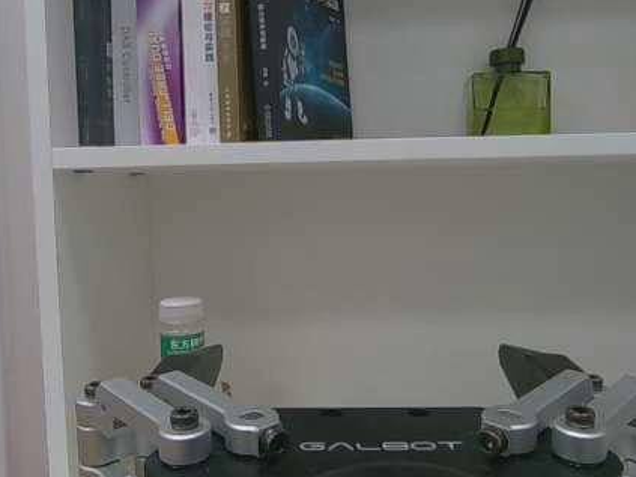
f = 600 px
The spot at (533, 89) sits 66.6cm from the camera.
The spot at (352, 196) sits 73.1cm from the camera.
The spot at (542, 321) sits 72.9cm from the camera.
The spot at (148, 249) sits 73.7cm from the camera.
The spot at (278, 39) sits 55.0cm from the camera.
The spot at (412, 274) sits 73.4cm from the camera.
